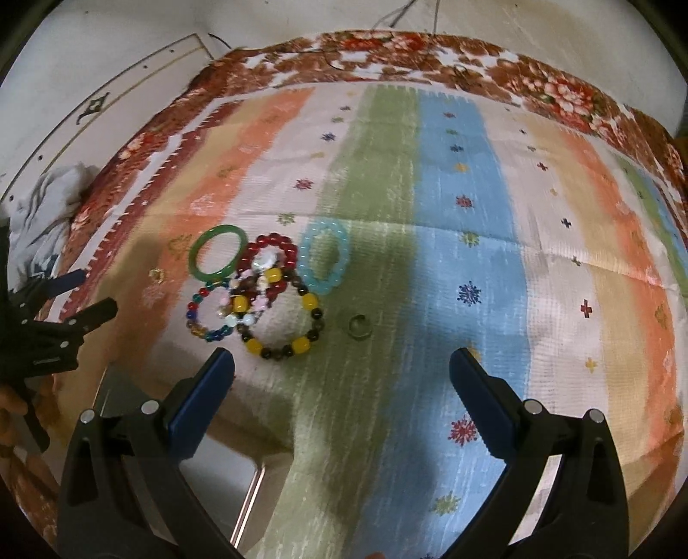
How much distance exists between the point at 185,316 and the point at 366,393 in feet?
0.607

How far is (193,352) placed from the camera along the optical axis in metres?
0.206

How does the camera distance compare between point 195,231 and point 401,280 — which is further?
point 195,231

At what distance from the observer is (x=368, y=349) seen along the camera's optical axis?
20.0 centimetres

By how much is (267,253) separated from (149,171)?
0.421 m

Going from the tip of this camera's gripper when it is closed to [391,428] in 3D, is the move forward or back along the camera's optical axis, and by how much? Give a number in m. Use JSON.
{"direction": "forward", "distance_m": 0.036}

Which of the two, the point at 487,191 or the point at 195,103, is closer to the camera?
the point at 487,191

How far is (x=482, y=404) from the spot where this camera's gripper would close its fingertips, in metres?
0.072

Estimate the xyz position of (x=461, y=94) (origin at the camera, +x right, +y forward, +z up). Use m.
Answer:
(0.253, 0.426, 0.397)

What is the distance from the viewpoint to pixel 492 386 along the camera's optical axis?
0.248ft

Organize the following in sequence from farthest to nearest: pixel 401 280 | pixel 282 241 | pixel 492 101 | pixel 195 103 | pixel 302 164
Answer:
pixel 195 103, pixel 492 101, pixel 302 164, pixel 282 241, pixel 401 280

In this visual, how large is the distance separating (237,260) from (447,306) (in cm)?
20.6

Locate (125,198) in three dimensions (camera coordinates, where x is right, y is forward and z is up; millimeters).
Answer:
(-424, 365, 155)

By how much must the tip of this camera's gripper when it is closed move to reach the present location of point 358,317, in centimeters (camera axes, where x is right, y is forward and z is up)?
(1.1, 8.5, 0.5)

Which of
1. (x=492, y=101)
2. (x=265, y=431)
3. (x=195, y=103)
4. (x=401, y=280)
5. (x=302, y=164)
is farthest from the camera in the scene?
(x=195, y=103)

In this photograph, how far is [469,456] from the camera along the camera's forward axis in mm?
143

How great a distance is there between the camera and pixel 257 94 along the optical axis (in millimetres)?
514

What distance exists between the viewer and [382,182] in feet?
0.966

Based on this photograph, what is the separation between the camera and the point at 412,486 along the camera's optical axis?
0.451 feet

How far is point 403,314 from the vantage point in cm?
21.2

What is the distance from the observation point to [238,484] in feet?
0.327

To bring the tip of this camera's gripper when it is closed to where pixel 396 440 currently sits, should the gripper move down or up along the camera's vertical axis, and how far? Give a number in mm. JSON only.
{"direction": "down", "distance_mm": 79}

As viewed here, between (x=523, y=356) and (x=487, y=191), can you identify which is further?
(x=487, y=191)

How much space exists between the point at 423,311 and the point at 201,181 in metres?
0.358

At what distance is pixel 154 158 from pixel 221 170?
0.875ft

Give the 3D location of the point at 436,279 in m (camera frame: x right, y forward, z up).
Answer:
(0.082, 0.224, -0.001)

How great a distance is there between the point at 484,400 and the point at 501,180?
0.307m
